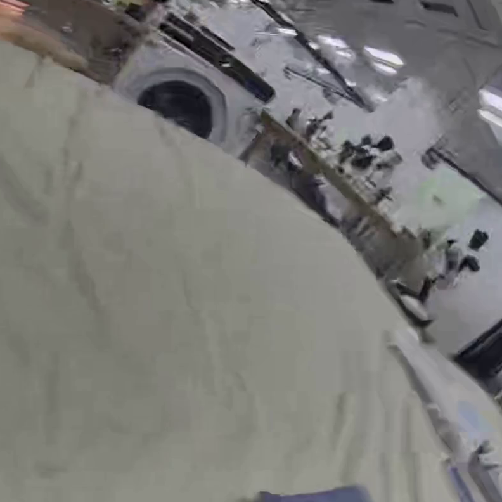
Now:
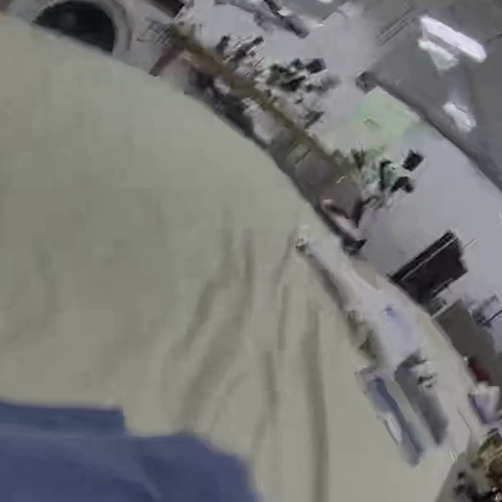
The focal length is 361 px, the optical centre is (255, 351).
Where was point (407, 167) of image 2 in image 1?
[473, 246]
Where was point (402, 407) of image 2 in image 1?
[473, 493]
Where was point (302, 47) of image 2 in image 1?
[370, 122]
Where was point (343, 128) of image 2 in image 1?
[410, 205]
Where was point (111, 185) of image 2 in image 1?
[267, 308]
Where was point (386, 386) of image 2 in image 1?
[460, 474]
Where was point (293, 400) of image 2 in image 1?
[400, 491]
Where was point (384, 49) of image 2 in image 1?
[448, 125]
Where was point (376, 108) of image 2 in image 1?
[441, 184]
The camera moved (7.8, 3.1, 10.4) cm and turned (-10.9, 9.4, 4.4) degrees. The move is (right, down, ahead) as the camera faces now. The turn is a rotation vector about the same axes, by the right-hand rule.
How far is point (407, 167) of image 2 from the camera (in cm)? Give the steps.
In image 1: (473, 246)
Lens distortion: too large to triangulate
Depth ≈ 357.6 cm
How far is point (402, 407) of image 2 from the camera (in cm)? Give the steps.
In image 1: (473, 493)
Lens distortion: too large to triangulate
Depth ≈ 52.8 cm
